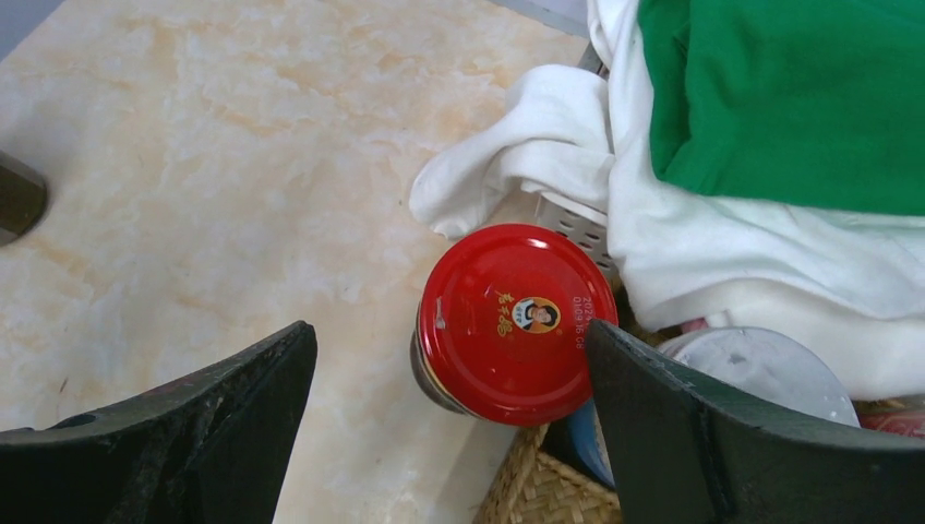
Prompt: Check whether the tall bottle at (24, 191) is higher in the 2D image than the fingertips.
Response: yes

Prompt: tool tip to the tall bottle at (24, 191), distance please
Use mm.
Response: 320 mm

